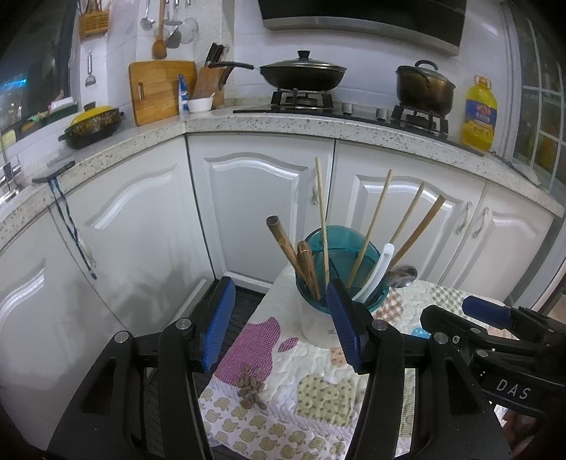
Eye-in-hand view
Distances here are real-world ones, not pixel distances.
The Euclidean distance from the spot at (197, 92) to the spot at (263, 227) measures 69.9cm.
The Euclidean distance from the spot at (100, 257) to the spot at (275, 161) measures 51.0cm.
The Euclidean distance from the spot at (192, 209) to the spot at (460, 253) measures 91.1cm.
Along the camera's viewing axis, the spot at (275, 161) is 55.9cm out.
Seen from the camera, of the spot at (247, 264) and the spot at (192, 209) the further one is the spot at (247, 264).
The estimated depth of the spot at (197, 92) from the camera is 79.0cm.
